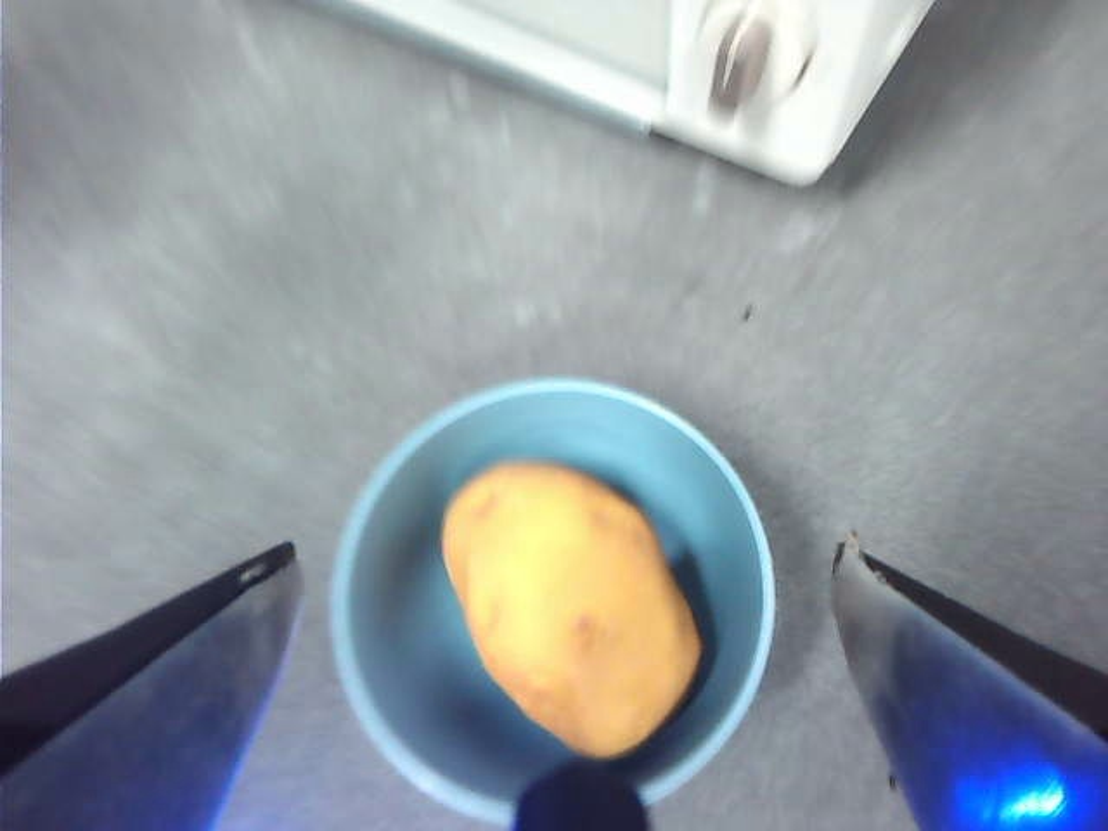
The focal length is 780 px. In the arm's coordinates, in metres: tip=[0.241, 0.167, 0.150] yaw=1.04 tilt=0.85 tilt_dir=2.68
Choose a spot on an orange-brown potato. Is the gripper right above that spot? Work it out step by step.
Orange-brown potato: pixel (572, 606)
Spot straight below the gripper: (585, 657)
Error right in the picture ≈ -0.003 m
Error up in the picture ≈ 0.013 m
Picture right, in the arm's axes = (cos(yaw), sin(yaw)) = (cos(1.04), sin(1.04)) = (0.506, 0.862)
Picture up, in the arm's axes = (-sin(yaw), cos(yaw)) = (-0.862, 0.506)
Move = error right × picture right + error up × picture up = -0.003 × (0.506, 0.862) + 0.013 × (-0.862, 0.506) = (-0.013, 0.004) m
New position = tip + move = (0.241, 0.167) + (-0.013, 0.004) = (0.228, 0.171) m
Distance to move = √((-0.013)² + 0.004²) = 0.014 m
Lined up (within 0.02 m)? 0.014 < 0.02, so yes
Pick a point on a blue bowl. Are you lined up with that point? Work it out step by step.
Blue bowl: pixel (390, 598)
Spot straight below the gripper: (585, 657)
Error right in the picture ≈ -0.060 m
Error up in the picture ≈ 0.021 m
Picture right, in the arm's axes = (cos(yaw), sin(yaw)) = (cos(1.04), sin(1.04)) = (0.506, 0.862)
Picture up, in the arm's axes = (-sin(yaw), cos(yaw)) = (-0.862, 0.506)
Move = error right × picture right + error up × picture up = -0.060 × (0.506, 0.862) + 0.021 × (-0.862, 0.506) = (-0.048, -0.041) m
New position = tip + move = (0.241, 0.167) + (-0.048, -0.041) = (0.193, 0.126) m
Distance to move = √((-0.048)² + (-0.041)²) = 0.063 m
Lined up (within 0.02 m)? 0.063 ≥ 0.02, so no
